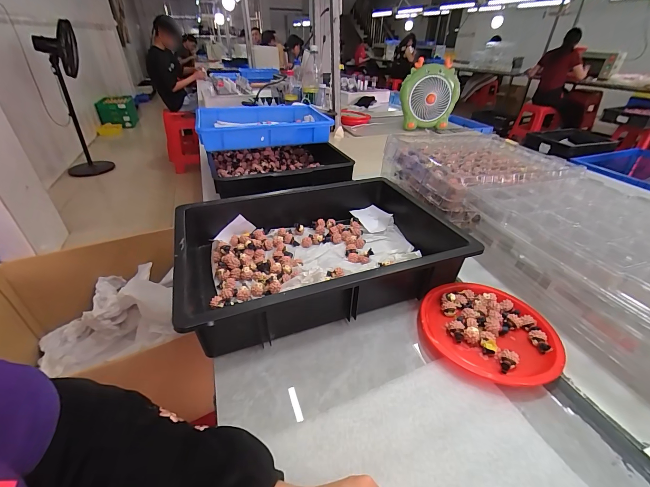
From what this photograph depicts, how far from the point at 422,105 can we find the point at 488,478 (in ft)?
5.073

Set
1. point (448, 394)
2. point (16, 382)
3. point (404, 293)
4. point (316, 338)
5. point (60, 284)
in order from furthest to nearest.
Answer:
point (60, 284)
point (404, 293)
point (316, 338)
point (448, 394)
point (16, 382)

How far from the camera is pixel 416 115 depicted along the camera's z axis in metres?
1.520

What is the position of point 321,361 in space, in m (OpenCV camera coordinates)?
(-0.005, 0.157, 0.404)

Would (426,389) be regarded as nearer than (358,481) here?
No

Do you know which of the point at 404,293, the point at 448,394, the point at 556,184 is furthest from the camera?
the point at 556,184

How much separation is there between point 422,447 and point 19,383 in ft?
1.188

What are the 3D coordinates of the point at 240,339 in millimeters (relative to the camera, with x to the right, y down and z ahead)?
(-111, 126, 398)

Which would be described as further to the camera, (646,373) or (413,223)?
(413,223)

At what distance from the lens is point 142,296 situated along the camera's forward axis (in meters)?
0.664

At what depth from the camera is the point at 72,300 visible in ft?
2.361

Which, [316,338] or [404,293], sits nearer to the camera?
[316,338]

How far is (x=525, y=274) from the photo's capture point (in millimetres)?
508

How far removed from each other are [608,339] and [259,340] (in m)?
0.474

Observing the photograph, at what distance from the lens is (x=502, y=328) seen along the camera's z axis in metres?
0.439

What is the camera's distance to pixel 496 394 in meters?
0.367

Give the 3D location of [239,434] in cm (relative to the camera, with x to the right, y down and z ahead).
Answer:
(-8.2, 18.2, 28.8)

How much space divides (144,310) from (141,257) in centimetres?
17.2

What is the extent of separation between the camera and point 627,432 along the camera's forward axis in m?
0.341

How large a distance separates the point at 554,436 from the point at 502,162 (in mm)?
572

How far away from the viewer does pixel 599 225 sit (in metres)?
0.455

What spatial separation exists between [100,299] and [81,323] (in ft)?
0.226

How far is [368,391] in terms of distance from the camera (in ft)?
1.203
